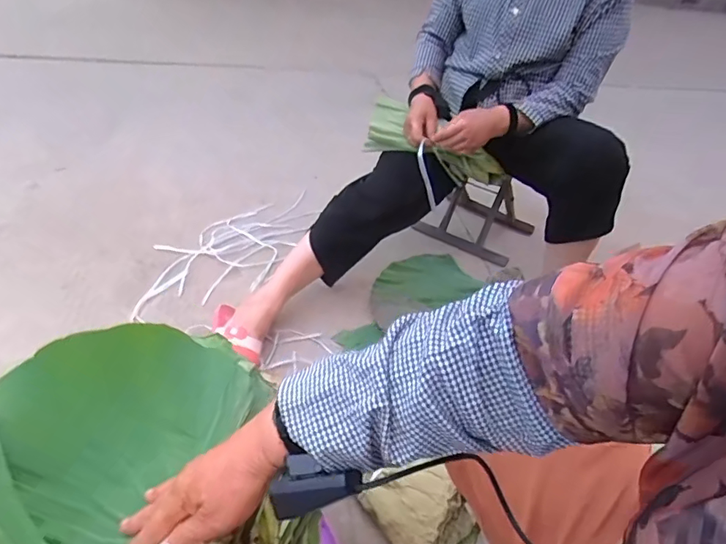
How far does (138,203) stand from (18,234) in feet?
1.07

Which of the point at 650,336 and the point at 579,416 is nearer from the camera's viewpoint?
the point at 650,336

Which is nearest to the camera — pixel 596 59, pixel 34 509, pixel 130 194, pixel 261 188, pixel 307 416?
pixel 307 416

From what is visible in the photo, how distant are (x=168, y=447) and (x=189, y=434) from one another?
2.6 centimetres

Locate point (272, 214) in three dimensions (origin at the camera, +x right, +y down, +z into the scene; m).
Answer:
(-0.292, -0.185, 1.644)

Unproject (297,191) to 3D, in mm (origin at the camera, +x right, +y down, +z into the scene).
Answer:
(-277, -339, 2127)

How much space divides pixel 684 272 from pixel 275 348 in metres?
0.98

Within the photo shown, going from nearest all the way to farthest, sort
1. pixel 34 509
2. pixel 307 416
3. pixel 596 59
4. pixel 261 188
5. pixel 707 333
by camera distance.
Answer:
1. pixel 707 333
2. pixel 307 416
3. pixel 34 509
4. pixel 596 59
5. pixel 261 188

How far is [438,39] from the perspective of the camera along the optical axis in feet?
4.45

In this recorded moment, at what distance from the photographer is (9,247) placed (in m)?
1.40

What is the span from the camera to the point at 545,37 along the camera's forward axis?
121.2 cm

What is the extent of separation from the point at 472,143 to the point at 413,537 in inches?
32.16

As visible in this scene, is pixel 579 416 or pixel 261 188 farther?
pixel 261 188

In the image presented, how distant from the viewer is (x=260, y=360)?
1094mm

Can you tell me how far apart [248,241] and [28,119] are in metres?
1.15

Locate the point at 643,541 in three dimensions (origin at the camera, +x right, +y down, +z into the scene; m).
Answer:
(0.173, 0.166, 0.307)

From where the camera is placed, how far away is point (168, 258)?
4.633ft

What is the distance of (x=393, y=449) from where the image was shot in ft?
1.22

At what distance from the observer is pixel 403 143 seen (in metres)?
1.28

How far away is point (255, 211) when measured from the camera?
5.346 ft

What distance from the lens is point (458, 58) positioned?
1.33 metres

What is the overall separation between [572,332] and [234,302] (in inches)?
42.91

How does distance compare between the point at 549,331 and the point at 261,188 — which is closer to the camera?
the point at 549,331
